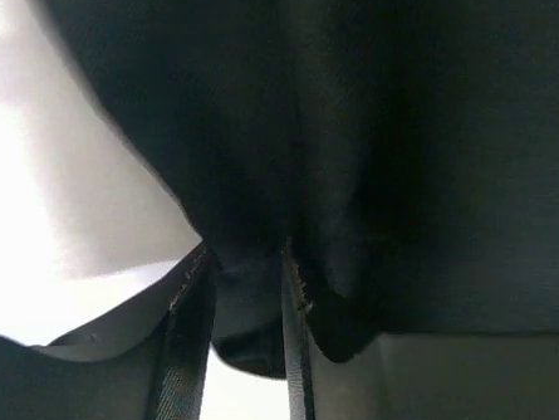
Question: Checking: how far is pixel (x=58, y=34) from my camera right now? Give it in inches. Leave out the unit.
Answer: 3.5

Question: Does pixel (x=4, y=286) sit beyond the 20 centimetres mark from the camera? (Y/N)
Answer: N

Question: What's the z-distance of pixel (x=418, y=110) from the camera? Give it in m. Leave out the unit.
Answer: 0.115

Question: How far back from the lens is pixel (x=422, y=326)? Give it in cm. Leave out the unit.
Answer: 15.1

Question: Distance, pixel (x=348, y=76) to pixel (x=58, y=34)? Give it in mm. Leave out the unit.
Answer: 62

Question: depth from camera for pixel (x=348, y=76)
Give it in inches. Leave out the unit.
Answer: 4.4

